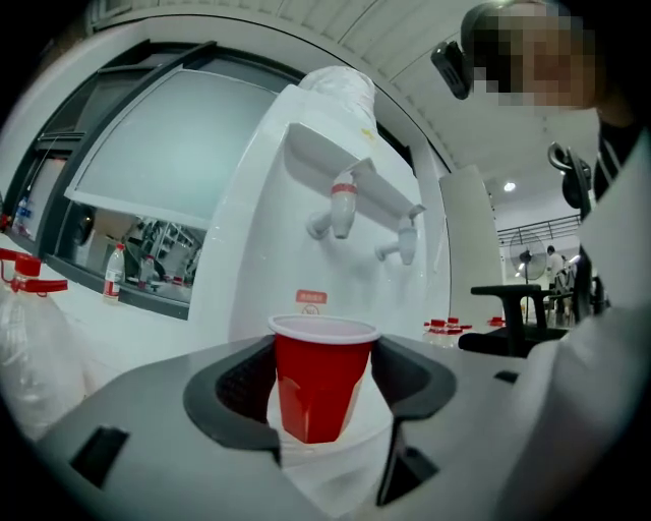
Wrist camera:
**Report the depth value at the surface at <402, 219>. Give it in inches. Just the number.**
7.5

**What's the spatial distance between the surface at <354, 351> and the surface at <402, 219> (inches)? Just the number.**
6.9

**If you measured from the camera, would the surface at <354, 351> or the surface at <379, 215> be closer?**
surface at <354, 351>

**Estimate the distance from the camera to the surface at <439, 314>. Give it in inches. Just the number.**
42.1

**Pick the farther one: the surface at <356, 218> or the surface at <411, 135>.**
surface at <411, 135>

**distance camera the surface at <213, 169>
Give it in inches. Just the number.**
24.1

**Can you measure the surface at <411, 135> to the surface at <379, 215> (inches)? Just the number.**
89.9

